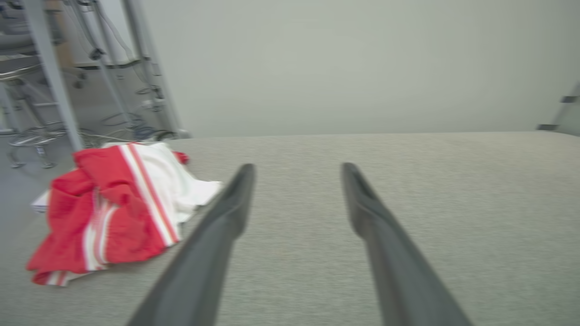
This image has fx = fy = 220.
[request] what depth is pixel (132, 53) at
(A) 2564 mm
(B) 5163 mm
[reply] A
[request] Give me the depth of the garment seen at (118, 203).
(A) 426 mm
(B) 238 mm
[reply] B
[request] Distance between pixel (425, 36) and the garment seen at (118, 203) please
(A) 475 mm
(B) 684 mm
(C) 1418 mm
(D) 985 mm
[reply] B
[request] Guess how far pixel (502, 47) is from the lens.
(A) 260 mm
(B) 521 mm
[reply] B
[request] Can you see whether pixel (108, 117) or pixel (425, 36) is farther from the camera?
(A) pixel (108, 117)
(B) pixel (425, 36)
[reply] A
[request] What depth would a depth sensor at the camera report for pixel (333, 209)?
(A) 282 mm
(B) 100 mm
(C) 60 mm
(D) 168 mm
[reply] A
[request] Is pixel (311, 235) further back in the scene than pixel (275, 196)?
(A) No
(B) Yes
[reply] A
